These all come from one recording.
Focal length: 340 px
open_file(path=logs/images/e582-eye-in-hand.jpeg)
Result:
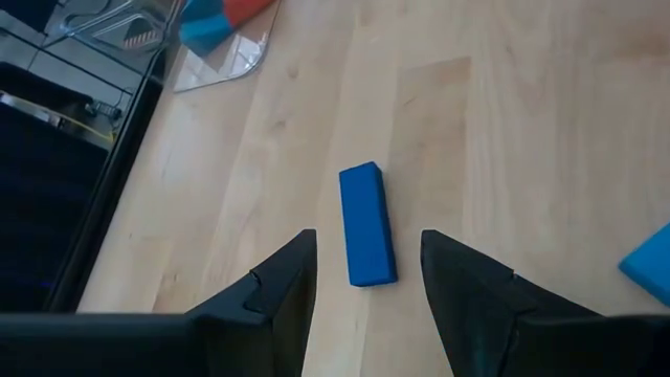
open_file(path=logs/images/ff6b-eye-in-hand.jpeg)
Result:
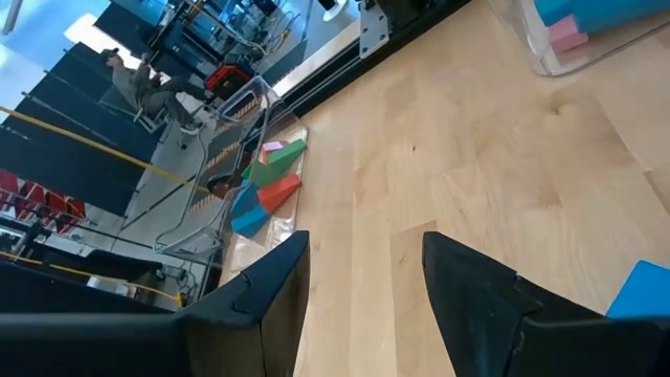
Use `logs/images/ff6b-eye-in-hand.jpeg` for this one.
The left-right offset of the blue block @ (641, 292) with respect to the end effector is 147 mm right.
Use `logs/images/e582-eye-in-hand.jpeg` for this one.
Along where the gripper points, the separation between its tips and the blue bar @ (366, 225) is 80 mm.
